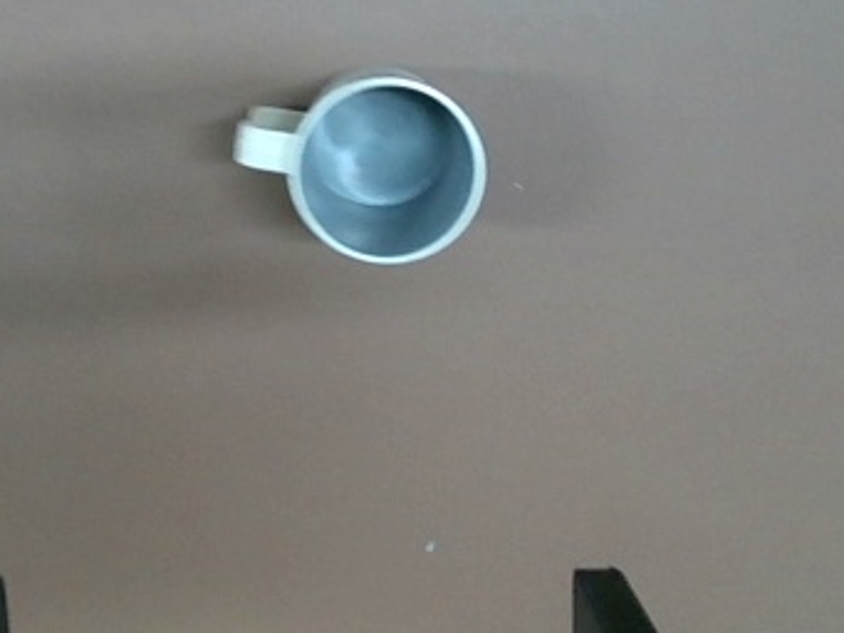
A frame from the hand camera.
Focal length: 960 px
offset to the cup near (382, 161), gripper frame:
right 3 cm, up 6 cm, forward 35 cm
